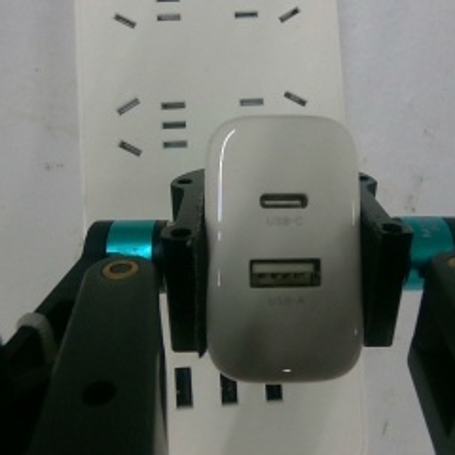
If the white charger @ (283, 190) and the power strip @ (190, 63) were both pushed rightward across the camera's view, which of the white charger @ (283, 190) or the power strip @ (190, 63) would be in the lead?
A. the power strip
B. the white charger
Answer: B
Suppose the white charger @ (283, 190) stays put and the power strip @ (190, 63) is blown toward it. Would the power strip @ (190, 63) drift to the right in the photo?
A. no
B. yes
Answer: B
Moving your eyes downward from the top of the picture, which do you hit first: the white charger @ (283, 190) or the power strip @ (190, 63)?
A. the white charger
B. the power strip
Answer: B
